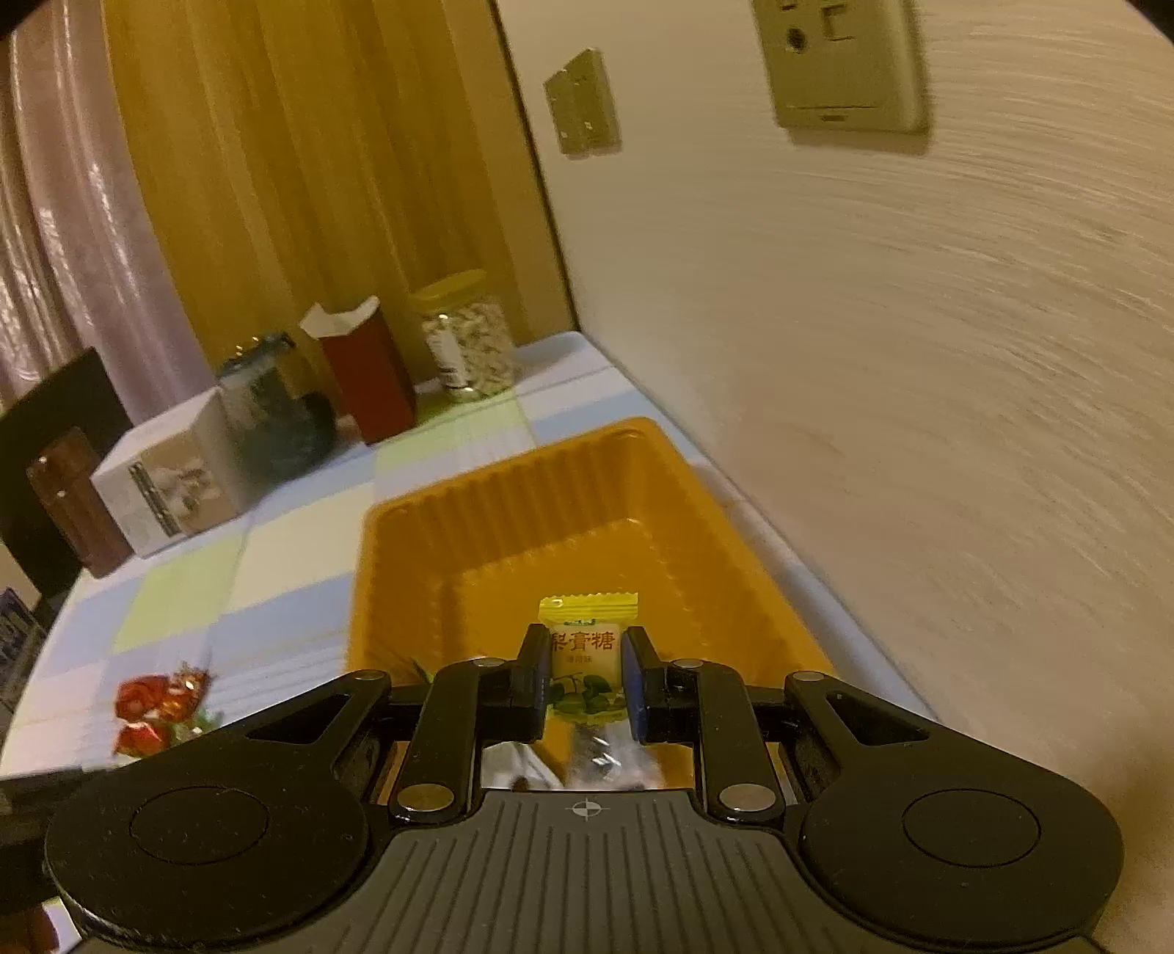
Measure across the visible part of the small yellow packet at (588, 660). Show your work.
Actual size: about 3.5 cm
Endpoints: (588, 595), (588, 723)
Apparent size = 723 - 595 = 128 px
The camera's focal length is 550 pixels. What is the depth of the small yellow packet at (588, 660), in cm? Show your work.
Depth = focal length * actual size / apparent size = 550 * 3.5 / 128 = 15.0 cm
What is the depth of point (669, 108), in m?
0.270
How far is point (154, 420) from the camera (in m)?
0.578
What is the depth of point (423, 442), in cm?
59.3
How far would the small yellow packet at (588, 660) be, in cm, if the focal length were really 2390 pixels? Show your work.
Depth = focal length * actual size / apparent size = 2390 * 3.5 / 128 = 65.4 cm
